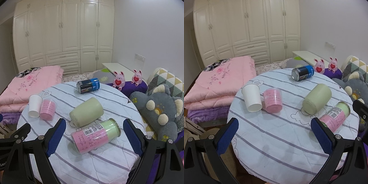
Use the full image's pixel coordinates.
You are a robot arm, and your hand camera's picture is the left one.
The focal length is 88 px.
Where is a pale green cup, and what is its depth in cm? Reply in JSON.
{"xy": [86, 112], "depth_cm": 27.8}
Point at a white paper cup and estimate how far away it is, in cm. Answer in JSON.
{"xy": [35, 105], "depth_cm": 29.7}
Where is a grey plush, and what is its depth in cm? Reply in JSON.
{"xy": [161, 112], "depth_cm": 54.8}
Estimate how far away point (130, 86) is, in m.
0.79
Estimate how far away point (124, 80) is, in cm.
72.6
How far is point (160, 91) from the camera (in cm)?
62.4
